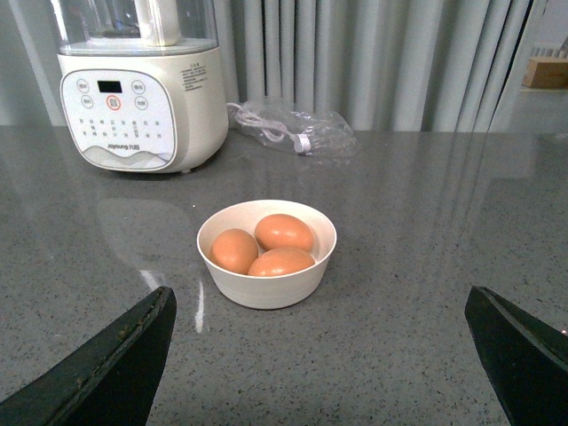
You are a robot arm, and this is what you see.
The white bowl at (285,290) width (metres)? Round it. 0.11 metres.
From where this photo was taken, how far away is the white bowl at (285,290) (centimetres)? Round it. 27 centimetres.
